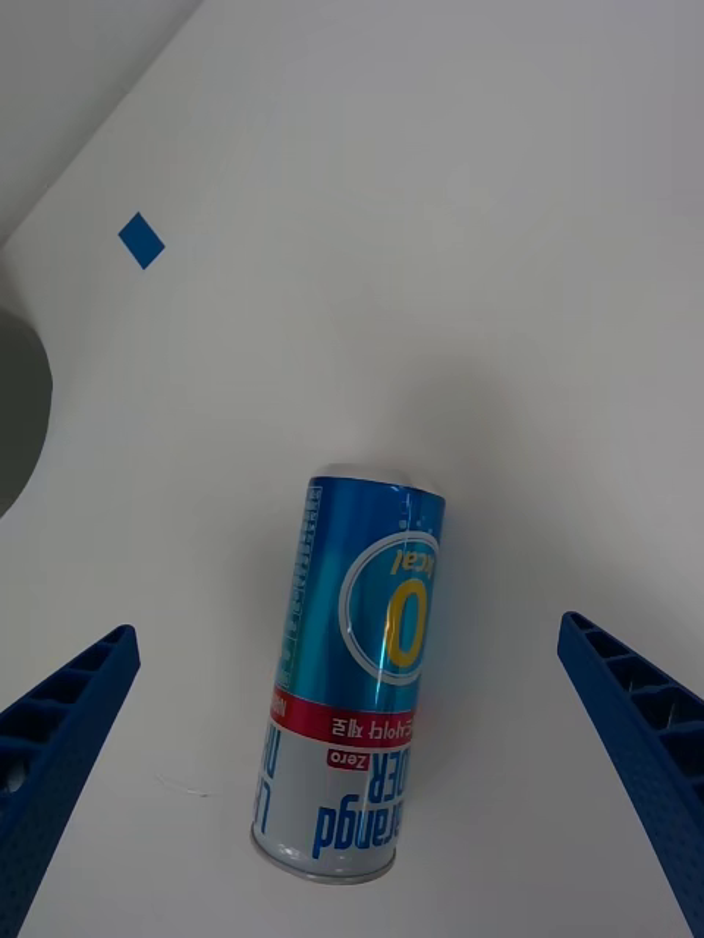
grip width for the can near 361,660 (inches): 1.9
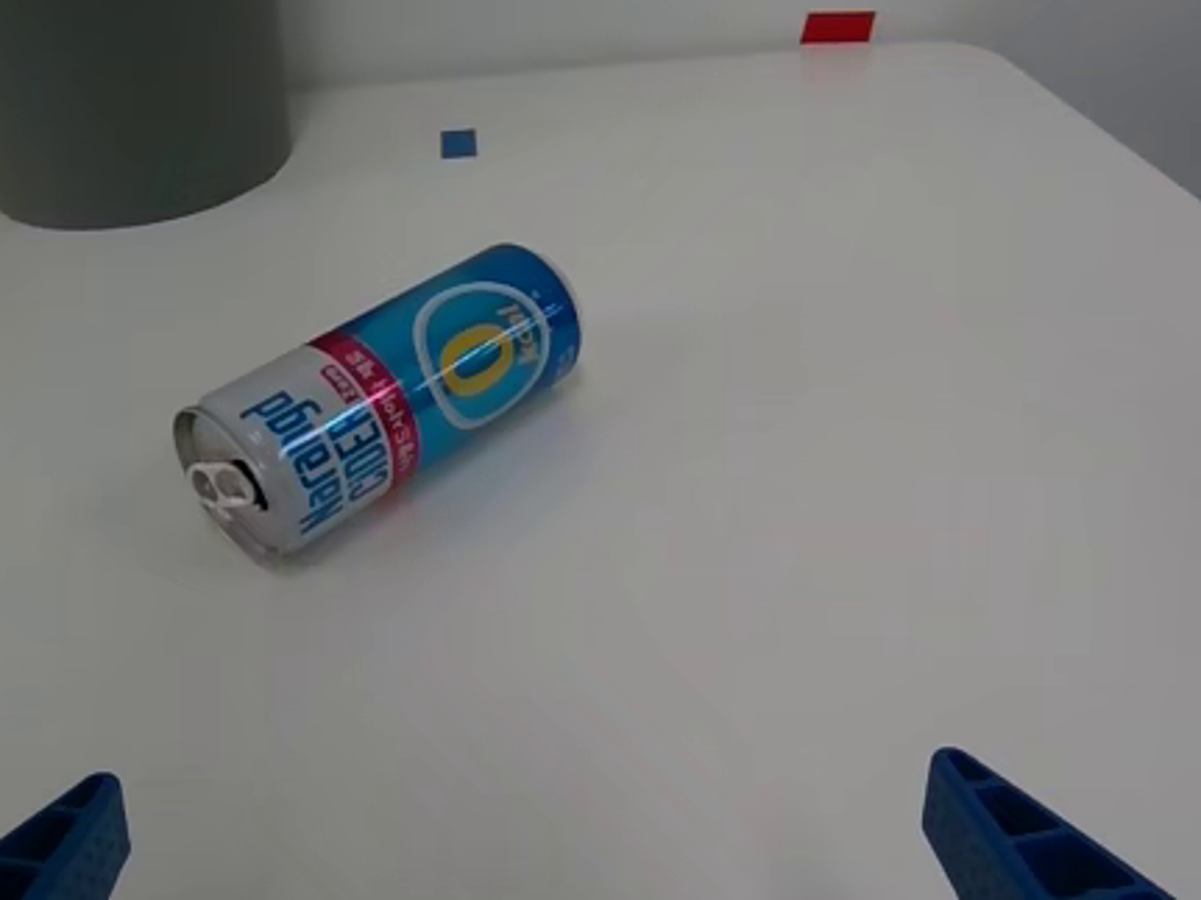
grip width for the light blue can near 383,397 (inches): 2.0
